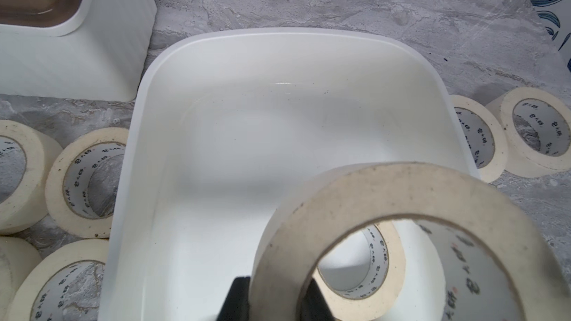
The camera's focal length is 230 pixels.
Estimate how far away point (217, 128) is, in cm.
31.3
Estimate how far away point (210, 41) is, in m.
0.257
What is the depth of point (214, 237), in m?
0.273
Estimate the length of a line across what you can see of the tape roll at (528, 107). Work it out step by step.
True span ≈ 12.0 cm
Edge pixels: (524, 87), (551, 173)
Span in the image = sqrt((551 - 524)^2 + (173 - 87)^2) = 90 px
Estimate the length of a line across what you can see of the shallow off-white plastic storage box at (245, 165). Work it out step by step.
True span ≈ 35.5 cm
Edge pixels: (107, 260), (414, 50)
Span in the image = sqrt((414 - 107)^2 + (260 - 50)^2) = 372 px
